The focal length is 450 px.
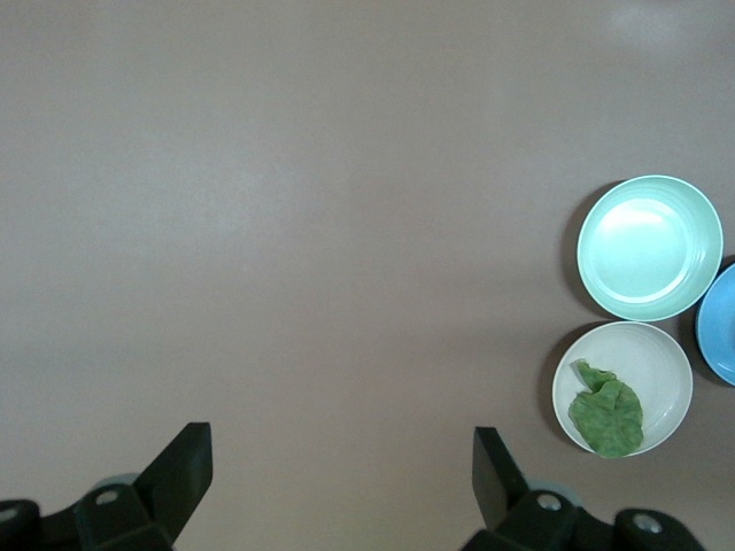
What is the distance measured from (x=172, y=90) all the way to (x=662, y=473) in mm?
893

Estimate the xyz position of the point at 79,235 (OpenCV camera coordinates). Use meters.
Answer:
(-0.408, -0.062, 0.618)

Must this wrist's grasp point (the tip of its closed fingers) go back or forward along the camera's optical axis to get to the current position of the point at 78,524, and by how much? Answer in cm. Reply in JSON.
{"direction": "back", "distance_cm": 6.5}

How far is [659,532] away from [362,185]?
0.555 meters

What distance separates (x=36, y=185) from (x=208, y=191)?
0.239 m

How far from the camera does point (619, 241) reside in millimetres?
613

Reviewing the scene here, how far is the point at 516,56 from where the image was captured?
0.592 metres

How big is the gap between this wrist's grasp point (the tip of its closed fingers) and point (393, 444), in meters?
0.524

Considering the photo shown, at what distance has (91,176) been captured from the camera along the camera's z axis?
1.996 feet

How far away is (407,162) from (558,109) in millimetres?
217

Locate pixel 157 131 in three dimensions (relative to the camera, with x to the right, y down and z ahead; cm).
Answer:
(-29.0, -20.3, 60.2)

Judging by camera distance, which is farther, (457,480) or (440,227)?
(457,480)

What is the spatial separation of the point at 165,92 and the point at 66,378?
43.2cm

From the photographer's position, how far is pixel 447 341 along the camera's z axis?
637mm

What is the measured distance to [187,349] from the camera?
2.092 ft

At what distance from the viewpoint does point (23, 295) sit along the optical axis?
62.7cm

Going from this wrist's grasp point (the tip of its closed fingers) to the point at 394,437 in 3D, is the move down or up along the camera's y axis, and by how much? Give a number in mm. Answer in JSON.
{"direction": "down", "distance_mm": 169}

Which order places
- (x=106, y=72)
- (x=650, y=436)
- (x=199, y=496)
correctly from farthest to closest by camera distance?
(x=650, y=436), (x=106, y=72), (x=199, y=496)

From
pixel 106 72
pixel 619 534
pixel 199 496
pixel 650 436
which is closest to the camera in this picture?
pixel 619 534

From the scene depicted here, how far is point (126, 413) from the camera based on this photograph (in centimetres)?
64.8

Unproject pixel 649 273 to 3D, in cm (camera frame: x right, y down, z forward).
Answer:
(39.0, -0.9, 61.9)

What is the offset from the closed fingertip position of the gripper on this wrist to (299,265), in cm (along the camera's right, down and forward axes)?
(-9.0, -8.3, 45.9)

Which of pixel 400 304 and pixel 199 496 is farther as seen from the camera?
pixel 400 304

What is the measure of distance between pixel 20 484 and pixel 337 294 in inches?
21.84

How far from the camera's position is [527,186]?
2.007 feet

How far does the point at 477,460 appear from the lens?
0.143m
